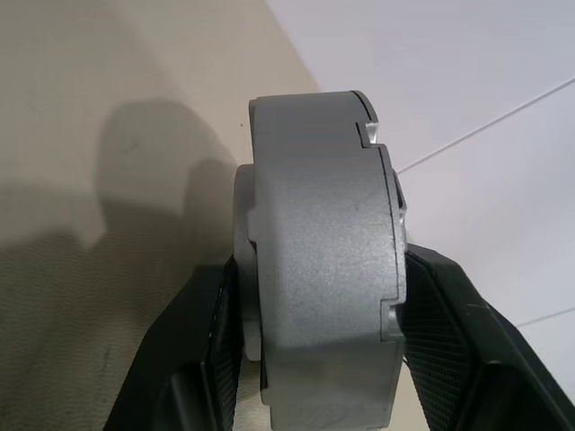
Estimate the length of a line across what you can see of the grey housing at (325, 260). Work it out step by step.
Real size ≈ 3.6 cm
Endpoints: (237, 262), (403, 260)
Size in pixels = √((403 − 237)² + (262 − 260)²) = 166 px
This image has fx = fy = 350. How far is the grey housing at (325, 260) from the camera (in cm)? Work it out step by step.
Depth = focal length × real size ÷ size in pixels = 350 × 3.6 ÷ 166 = 7.6 cm
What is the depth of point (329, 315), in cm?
6.8
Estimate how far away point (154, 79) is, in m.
0.167
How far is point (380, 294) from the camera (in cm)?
6.9
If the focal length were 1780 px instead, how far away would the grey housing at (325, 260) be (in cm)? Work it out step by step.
Depth = focal length × real size ÷ size in pixels = 1780 × 3.6 ÷ 166 = 38.6 cm
